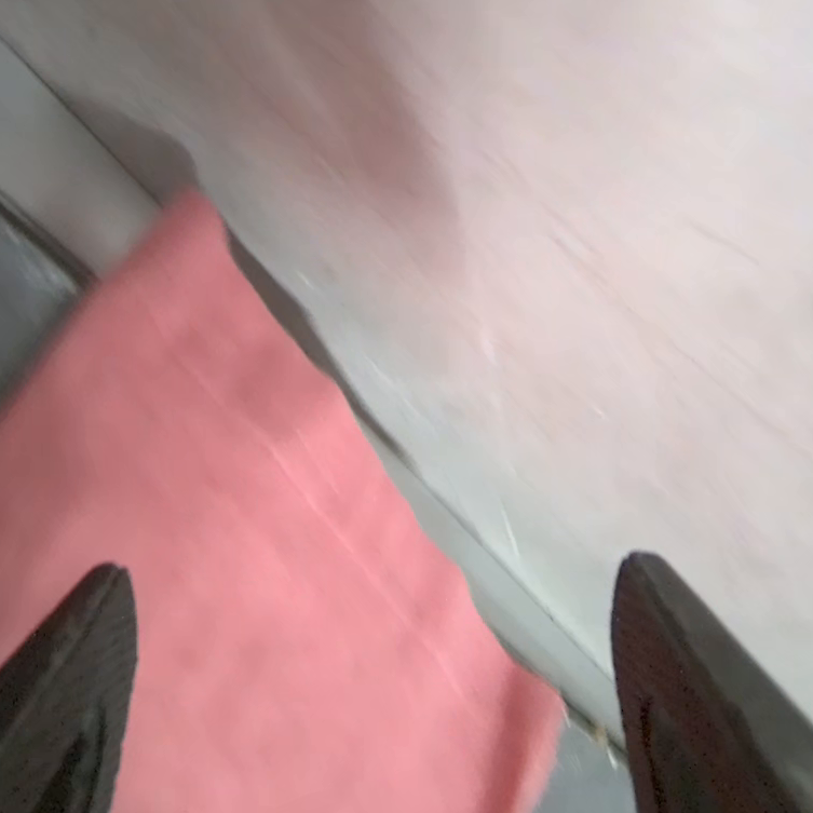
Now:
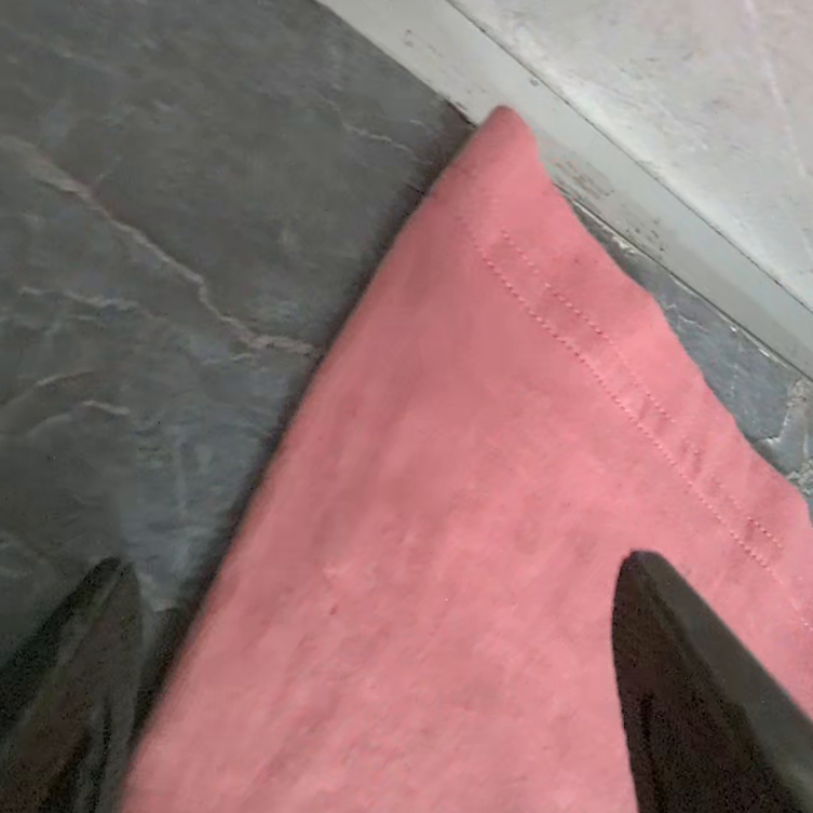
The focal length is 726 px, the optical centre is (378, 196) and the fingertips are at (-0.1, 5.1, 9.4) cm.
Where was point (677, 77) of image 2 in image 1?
[423, 384]
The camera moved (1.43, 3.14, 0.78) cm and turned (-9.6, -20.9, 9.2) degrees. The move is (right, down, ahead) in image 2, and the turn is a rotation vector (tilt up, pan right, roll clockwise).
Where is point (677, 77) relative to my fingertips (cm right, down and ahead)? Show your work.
Same point in image 1: (423, 384)
Lens distortion: small, but non-square pixels can throw off triangulation
Depth by eye: about 15.9 cm
Right of the camera: about 6.6 cm
Down from the camera: about -2.4 cm
From the fingertips = (right, down, depth) - fingertips = (6.6, -2.4, 15.9) - (-0.1, 5.1, 9.4) = (6.7, -7.5, 6.5) cm
Is that point where the fingertips would close? no
